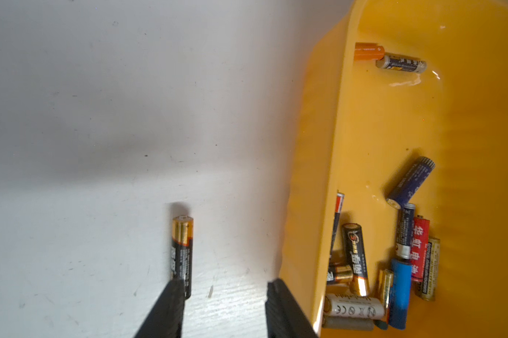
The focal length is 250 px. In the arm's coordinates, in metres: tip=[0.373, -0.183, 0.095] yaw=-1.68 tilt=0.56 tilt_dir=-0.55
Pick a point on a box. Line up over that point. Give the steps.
Box: pixel (489, 124)
Going straight down, the gripper lands at: (198, 230)
Gap right in the picture ≈ 0.220 m
Gap up in the picture ≈ 0.070 m
Picture right, in the arm's axes = (cos(yaw), sin(yaw)) = (cos(-1.68), sin(-1.68)) = (-0.109, -0.994)
Picture up, in the arm's axes = (-sin(yaw), cos(yaw)) = (0.994, -0.109)
Move = gap right × picture right + gap up × picture up = 0.220 × (-0.109, -0.994) + 0.070 × (0.994, -0.109) = (0.046, -0.226) m
Goal = tip + move = (0.373, -0.183) + (0.046, -0.226) = (0.419, -0.409) m
Length of the move = √(0.046² + (-0.226)²) = 0.231 m
Lined up before moving (within 0.02 m)? 0.231 ≥ 0.02, so no
